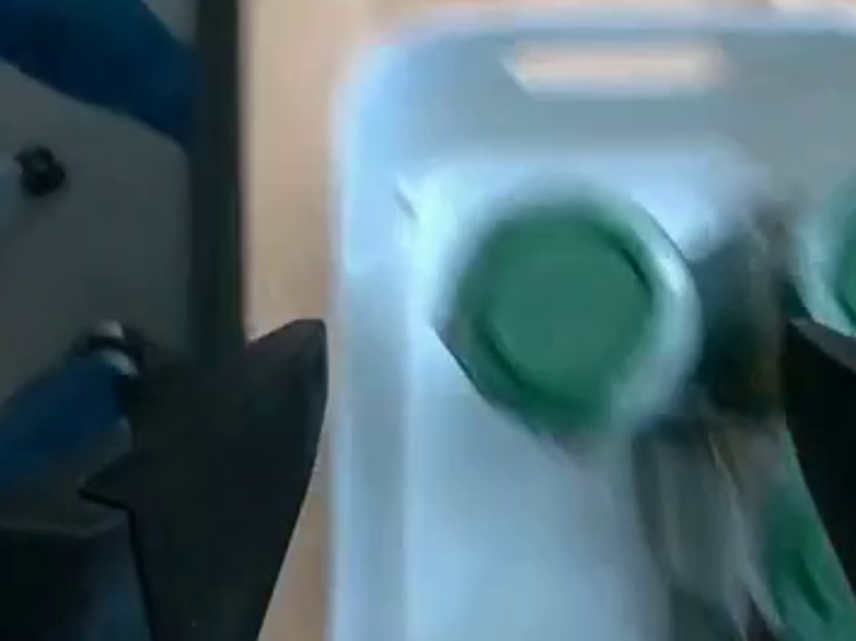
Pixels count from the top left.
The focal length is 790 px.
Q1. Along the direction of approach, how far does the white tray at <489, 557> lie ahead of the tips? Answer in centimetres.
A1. 8.7 centimetres

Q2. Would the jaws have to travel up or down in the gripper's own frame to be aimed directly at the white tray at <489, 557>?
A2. down

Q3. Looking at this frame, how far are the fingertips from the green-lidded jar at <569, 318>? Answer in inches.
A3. 1.1 inches

